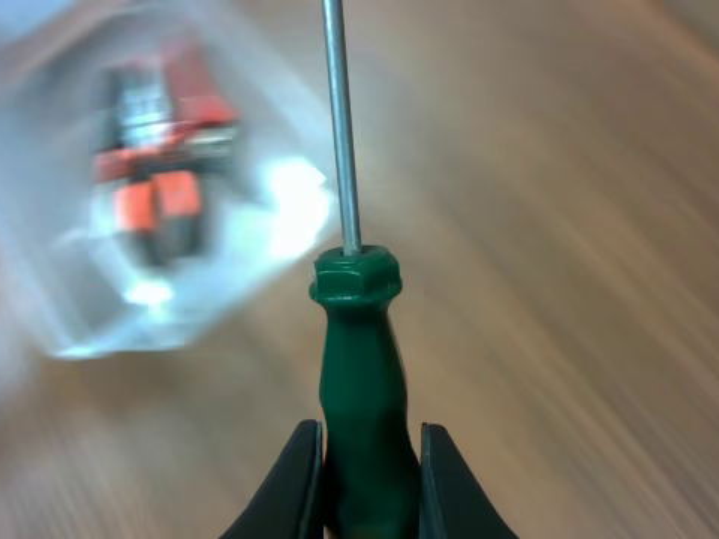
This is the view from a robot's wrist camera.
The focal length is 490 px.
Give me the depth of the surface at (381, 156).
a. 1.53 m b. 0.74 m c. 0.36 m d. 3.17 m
c
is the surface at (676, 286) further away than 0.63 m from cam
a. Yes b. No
b
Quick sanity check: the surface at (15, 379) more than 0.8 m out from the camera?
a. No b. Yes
a
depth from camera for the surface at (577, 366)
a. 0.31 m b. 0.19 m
a
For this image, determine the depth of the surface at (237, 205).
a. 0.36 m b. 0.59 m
a
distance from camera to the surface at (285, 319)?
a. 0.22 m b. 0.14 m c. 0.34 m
c
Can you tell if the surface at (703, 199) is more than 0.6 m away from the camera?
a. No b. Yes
a
